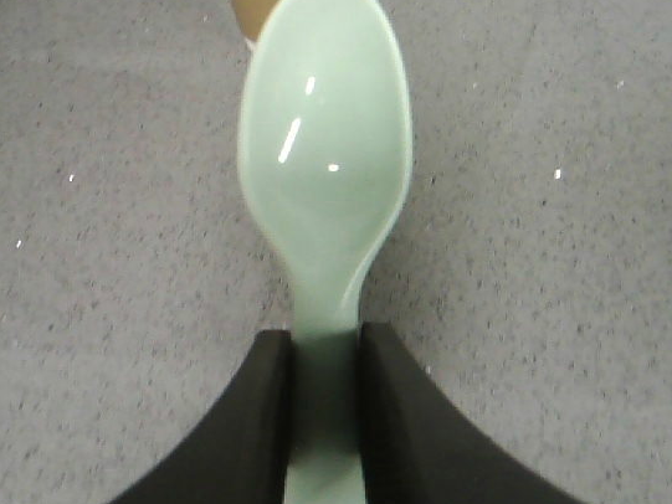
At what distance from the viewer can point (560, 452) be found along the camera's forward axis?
35.8 centimetres

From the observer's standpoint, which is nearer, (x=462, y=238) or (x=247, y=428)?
(x=247, y=428)

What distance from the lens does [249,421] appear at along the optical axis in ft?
0.275

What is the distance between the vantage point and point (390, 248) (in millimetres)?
410

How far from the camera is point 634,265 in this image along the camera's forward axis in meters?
0.402

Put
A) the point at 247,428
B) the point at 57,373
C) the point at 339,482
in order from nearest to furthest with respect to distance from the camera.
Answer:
1. the point at 247,428
2. the point at 339,482
3. the point at 57,373

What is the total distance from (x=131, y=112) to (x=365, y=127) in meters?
0.375

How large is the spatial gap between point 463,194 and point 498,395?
13.6cm

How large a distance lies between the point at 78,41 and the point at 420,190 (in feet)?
1.019

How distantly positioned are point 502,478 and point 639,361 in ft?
1.145

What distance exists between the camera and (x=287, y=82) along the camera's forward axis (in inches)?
5.52

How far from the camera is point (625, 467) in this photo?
35.4cm

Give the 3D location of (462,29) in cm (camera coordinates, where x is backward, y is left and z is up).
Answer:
(-48.7, -10.2, 17.9)

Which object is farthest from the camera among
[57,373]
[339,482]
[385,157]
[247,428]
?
[57,373]

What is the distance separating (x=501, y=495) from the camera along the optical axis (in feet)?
0.221

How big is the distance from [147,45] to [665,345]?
0.435 m

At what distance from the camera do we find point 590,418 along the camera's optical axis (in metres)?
0.365

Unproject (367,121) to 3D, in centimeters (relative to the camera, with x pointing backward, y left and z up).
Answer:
(-14.1, -0.7, 3.0)

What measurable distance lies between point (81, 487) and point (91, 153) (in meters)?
0.231

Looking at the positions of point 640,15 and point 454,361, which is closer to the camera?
point 454,361

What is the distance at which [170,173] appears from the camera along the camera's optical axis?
44.3 centimetres

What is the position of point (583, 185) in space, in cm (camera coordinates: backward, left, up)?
(-42.7, -17.0, 4.6)

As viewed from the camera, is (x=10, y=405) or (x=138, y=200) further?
(x=138, y=200)
